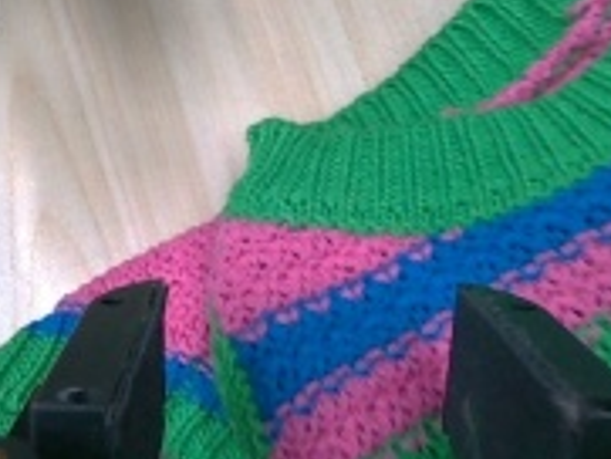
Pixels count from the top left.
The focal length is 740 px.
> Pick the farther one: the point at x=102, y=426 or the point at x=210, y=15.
The point at x=210, y=15 is further.
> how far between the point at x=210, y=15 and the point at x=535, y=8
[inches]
Roughly 2.9 inches in a straight line.
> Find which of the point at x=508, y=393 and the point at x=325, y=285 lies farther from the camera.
The point at x=325, y=285 is the farther one.
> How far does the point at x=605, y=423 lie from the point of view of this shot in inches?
Maybe 2.7 inches.
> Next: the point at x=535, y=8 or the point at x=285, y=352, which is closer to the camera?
Going with the point at x=285, y=352.
